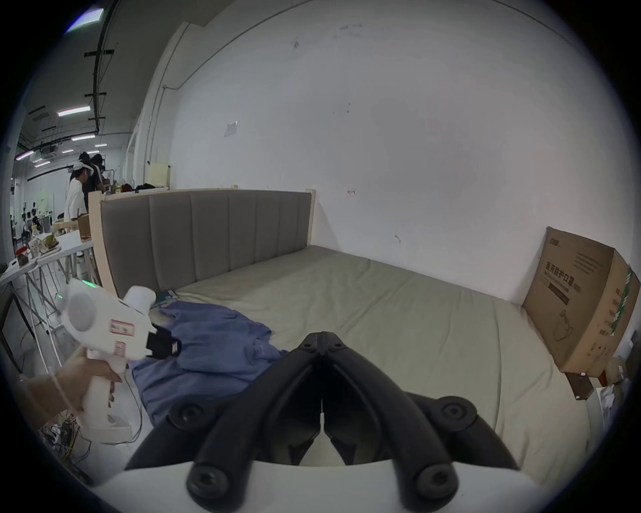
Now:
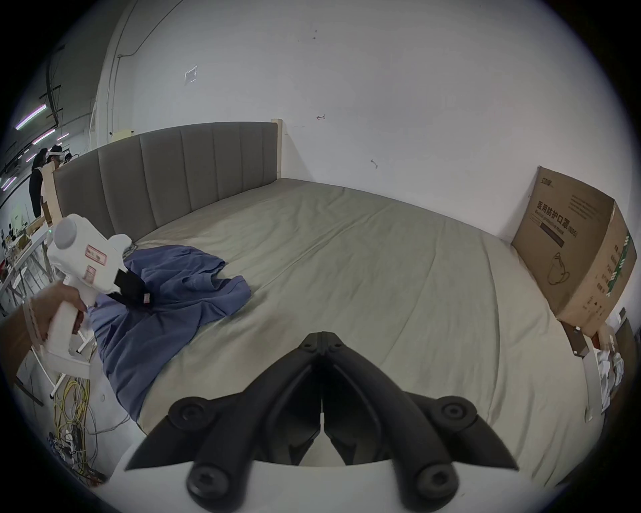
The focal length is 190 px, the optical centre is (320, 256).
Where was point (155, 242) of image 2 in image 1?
[198, 298]
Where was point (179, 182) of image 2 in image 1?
[222, 242]
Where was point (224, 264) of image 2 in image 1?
[271, 333]
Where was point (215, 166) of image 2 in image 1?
[255, 231]
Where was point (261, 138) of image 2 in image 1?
[297, 207]
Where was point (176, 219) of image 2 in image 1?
[216, 276]
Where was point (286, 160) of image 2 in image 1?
[317, 228]
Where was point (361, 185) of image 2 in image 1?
[385, 257]
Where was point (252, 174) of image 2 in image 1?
[286, 241]
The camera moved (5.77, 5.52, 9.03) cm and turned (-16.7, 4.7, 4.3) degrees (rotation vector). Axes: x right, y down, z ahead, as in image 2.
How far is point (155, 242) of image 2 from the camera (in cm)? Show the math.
Same point in image 1: (198, 298)
Lens distortion: too large to triangulate
Depth by eye ≈ 43.9 cm
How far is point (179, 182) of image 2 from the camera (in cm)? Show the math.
Same point in image 1: (222, 242)
Lens distortion: too large to triangulate
Depth by eye ≈ 54.5 cm
